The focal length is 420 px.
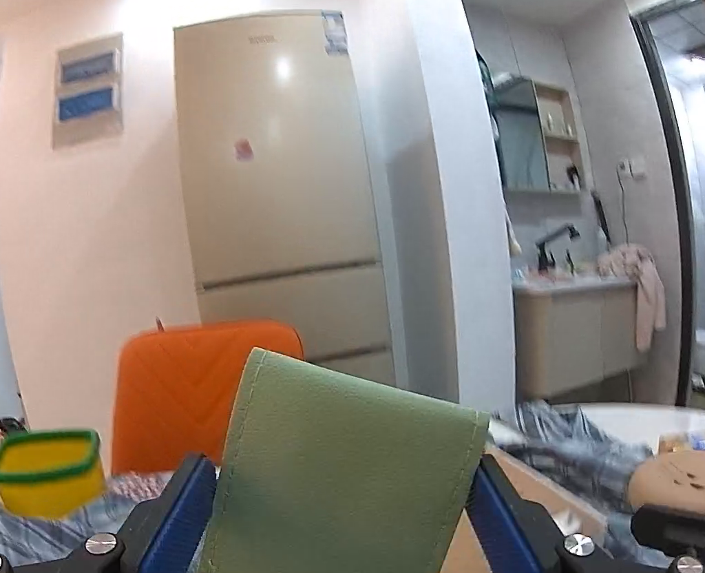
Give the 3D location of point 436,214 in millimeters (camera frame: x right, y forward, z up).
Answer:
(280, 1382, 244)

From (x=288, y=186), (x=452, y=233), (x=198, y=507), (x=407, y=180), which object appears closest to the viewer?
(x=198, y=507)

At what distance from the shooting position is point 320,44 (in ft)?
3.710

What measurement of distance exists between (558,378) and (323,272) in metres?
1.010

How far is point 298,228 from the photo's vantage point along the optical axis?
113.1cm

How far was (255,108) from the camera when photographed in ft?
3.574

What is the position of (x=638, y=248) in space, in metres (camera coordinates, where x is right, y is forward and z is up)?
(1.305, 1.615, 0.222)

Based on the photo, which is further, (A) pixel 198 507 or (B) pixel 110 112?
(B) pixel 110 112

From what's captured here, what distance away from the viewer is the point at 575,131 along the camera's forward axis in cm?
194.2

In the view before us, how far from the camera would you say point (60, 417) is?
4.566 feet

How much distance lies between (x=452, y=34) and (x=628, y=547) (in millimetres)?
1567

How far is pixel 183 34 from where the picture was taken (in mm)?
1020

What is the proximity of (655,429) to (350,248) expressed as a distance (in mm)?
886

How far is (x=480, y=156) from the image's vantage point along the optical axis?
4.436 feet

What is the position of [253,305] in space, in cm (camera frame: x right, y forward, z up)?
(-26.2, 110.4, -4.7)

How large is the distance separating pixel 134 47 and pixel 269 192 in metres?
1.098

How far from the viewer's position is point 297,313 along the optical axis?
113.3 cm

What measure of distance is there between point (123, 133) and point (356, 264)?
111.1 centimetres

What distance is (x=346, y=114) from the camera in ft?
3.809

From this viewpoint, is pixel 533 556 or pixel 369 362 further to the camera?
pixel 369 362

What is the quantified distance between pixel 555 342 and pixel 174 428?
1.345 meters

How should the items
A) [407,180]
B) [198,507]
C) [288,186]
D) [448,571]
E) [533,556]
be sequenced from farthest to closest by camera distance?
[407,180] → [288,186] → [448,571] → [198,507] → [533,556]

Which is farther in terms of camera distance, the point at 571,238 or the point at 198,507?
the point at 571,238
